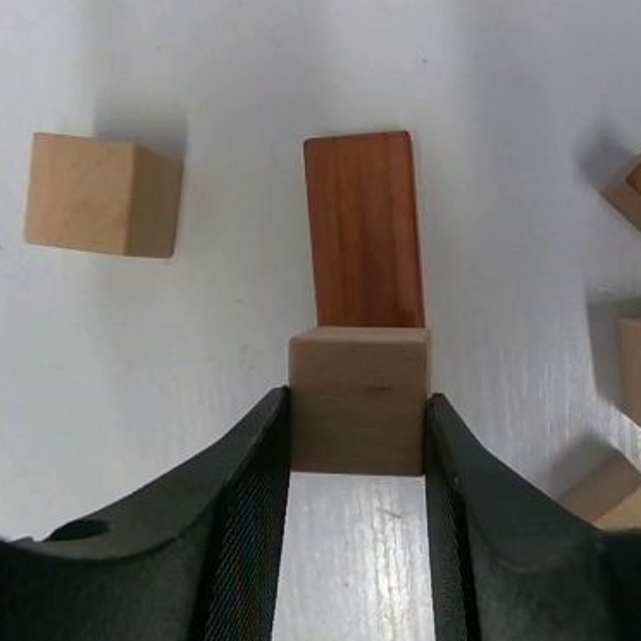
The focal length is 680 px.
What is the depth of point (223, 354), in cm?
20.7
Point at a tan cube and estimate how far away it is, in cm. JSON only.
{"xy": [359, 392], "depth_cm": 14.3}
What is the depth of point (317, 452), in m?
0.14
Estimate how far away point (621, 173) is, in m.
0.18
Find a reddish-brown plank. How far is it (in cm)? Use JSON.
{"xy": [364, 228], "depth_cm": 18.6}
